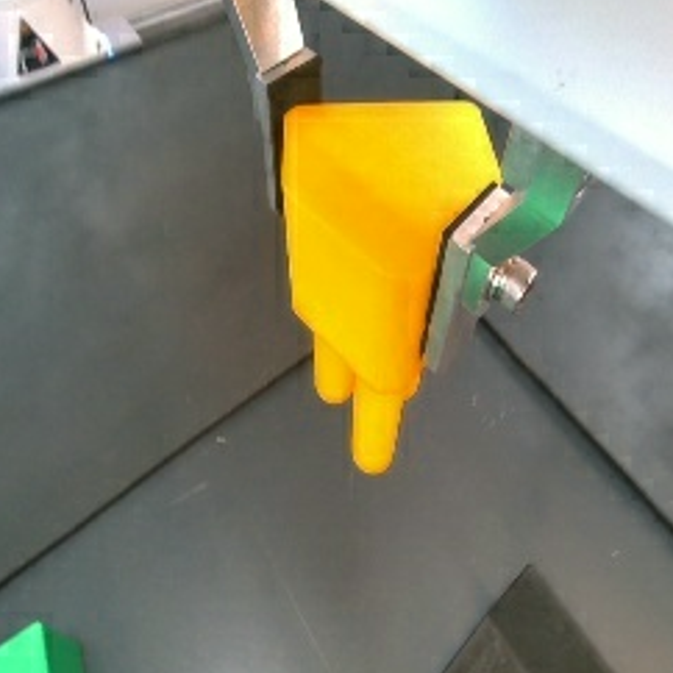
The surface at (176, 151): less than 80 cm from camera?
Yes.

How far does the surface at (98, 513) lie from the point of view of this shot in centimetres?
About 31.6 cm.

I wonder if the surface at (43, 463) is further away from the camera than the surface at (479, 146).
Yes.

